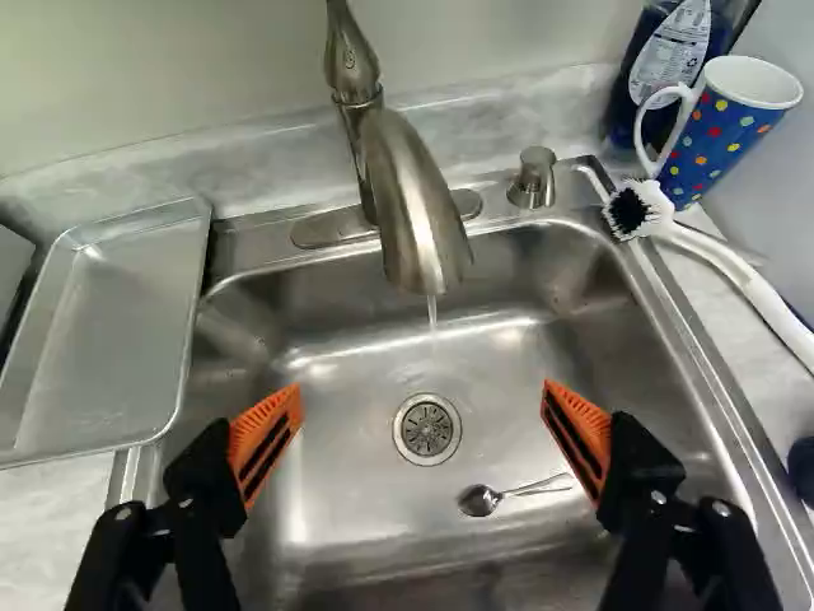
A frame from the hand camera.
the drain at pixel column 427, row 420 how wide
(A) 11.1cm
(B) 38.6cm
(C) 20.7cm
A
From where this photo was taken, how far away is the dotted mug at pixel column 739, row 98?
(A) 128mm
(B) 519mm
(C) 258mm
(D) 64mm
C
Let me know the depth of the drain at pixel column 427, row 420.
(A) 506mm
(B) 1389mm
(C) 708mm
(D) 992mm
A
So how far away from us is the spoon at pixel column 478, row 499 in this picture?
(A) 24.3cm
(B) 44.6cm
B
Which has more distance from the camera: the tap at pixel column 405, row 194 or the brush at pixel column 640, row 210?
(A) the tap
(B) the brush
B
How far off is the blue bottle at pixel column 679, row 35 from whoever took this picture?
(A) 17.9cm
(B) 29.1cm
B
